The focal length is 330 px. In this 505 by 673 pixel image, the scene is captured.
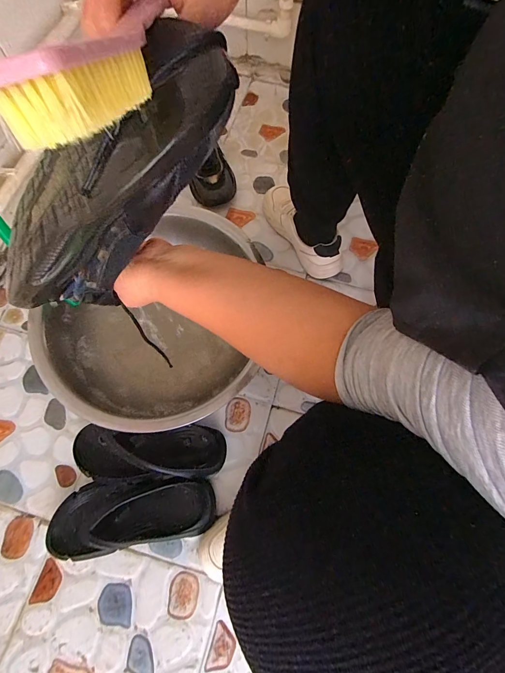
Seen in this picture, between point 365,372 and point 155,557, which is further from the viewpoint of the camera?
point 155,557

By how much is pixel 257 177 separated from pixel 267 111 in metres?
0.242

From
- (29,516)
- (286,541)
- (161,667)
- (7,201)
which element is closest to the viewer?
(286,541)

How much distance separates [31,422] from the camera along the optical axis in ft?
2.046

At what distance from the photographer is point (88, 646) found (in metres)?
0.510

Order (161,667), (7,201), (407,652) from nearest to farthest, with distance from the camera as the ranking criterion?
(407,652) < (161,667) < (7,201)

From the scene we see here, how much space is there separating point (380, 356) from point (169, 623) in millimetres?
583

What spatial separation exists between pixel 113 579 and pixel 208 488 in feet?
0.673

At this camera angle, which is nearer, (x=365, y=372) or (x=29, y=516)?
(x=365, y=372)

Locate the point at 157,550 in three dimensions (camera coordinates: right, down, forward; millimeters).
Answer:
(-159, 358, 555)

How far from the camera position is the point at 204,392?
0.593m

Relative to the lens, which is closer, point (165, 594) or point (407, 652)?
point (407, 652)

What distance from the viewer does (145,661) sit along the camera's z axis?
1.663 feet

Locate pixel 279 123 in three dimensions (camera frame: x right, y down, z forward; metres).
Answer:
(0.074, -0.580, 0.904)

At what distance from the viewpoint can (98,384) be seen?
0.592 metres

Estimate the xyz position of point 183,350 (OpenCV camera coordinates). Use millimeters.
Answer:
(-129, 26, 619)

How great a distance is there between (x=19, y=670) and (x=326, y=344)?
0.691 meters

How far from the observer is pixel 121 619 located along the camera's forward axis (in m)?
0.522

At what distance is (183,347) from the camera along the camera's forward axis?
62.0 cm

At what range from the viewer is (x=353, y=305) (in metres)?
0.273

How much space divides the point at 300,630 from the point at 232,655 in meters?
0.440

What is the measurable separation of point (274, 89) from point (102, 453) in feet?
3.331

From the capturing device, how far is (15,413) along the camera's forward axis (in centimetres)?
62.8
